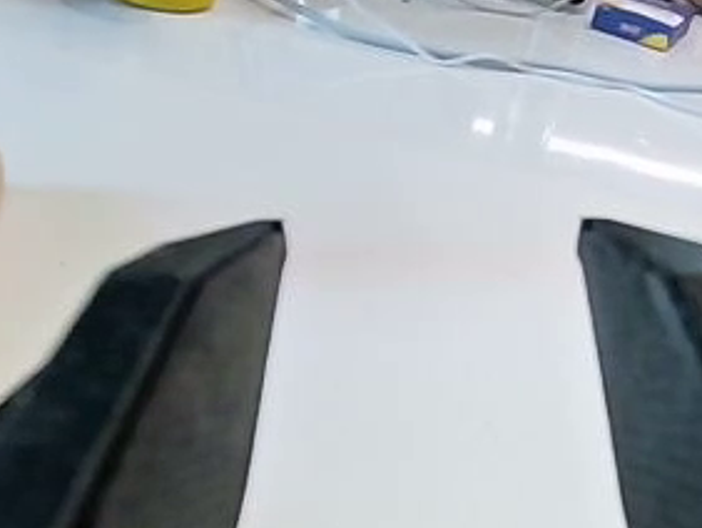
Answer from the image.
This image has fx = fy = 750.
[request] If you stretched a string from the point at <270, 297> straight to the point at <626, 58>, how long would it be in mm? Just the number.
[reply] 607
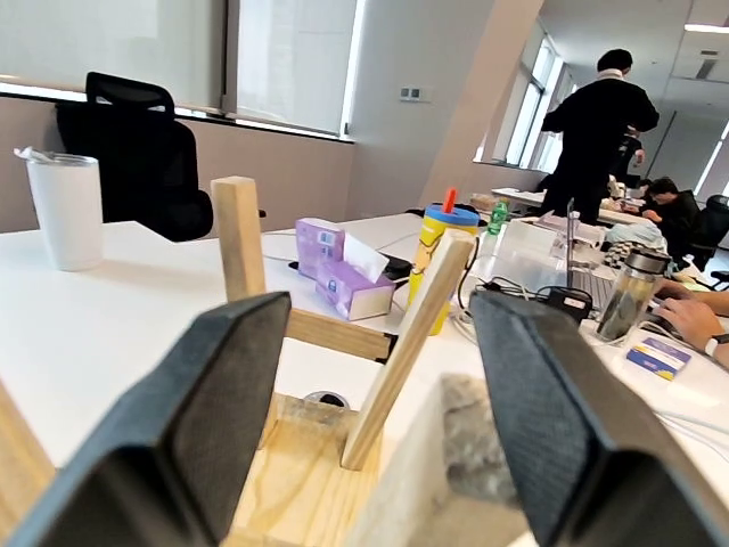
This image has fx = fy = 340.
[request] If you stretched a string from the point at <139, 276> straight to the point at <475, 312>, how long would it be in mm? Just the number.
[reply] 678
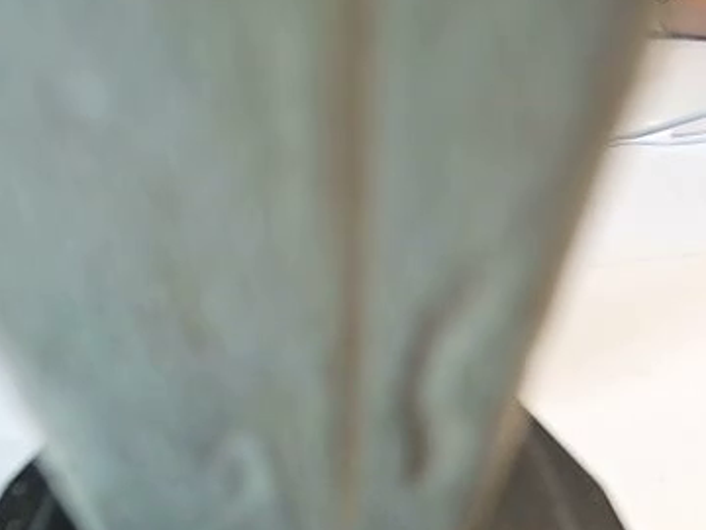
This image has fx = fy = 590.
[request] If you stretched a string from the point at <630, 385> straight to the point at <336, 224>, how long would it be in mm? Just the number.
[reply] 303
